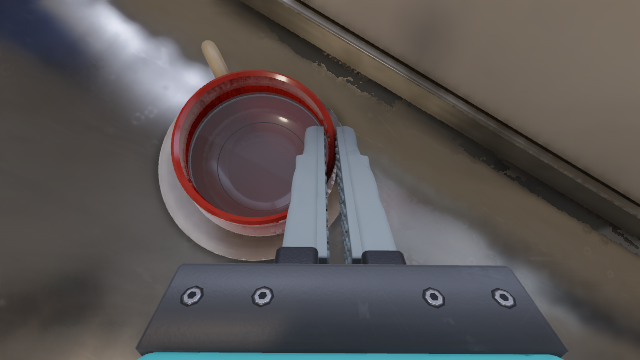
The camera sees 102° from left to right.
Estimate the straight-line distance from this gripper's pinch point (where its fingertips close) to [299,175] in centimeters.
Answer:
5.9

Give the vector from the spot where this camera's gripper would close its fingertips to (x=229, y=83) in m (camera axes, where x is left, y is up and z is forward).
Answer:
(0.060, 0.032, -0.009)

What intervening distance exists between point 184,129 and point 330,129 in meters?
0.084

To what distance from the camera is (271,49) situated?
9.81 inches

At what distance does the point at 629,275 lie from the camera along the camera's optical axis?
25.3 cm

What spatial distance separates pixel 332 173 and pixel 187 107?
3.62 inches

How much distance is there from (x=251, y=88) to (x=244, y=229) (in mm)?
92

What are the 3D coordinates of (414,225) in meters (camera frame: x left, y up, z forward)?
(-0.085, -0.041, 0.235)

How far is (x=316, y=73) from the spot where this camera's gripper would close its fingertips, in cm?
11.4

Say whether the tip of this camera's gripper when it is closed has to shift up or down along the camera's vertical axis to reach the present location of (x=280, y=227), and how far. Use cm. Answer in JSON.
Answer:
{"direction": "down", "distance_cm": 5.5}

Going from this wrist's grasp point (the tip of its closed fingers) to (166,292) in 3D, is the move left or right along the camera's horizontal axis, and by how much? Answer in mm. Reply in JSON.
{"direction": "left", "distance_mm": 39}

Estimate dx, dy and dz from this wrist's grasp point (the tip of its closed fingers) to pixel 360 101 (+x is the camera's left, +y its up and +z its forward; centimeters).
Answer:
(-3.3, 4.9, 8.5)

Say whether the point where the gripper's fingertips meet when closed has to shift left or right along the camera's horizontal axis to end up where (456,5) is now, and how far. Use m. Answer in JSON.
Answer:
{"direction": "right", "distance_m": 0.082}

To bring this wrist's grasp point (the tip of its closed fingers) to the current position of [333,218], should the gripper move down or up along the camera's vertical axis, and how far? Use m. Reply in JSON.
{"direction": "down", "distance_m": 0.057}

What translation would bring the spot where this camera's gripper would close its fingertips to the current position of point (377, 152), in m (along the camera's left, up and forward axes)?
(-0.047, -0.001, 0.077)

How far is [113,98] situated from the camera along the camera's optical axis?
0.222m

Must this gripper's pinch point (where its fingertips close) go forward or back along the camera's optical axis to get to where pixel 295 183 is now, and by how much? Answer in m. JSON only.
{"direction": "back", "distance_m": 0.057}

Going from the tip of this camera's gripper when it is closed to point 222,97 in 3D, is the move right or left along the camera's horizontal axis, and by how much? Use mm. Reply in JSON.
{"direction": "left", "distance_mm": 70}

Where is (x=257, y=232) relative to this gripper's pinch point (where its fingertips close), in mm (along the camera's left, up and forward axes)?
(45, -59, -4)

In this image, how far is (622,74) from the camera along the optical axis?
6.11 inches
